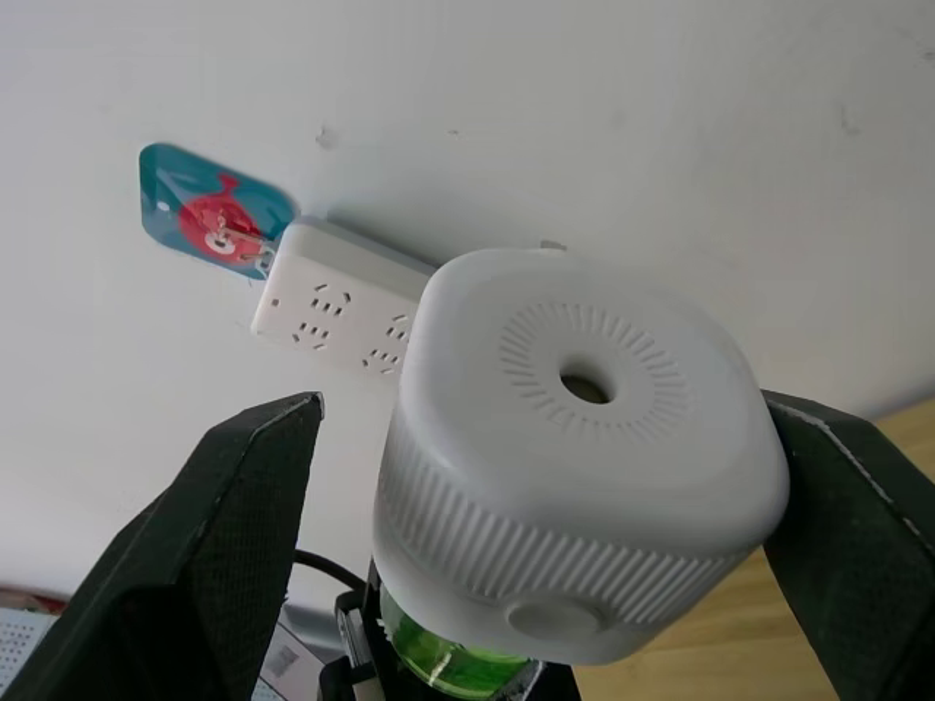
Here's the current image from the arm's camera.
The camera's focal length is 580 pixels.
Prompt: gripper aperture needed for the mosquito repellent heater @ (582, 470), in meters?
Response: 0.053

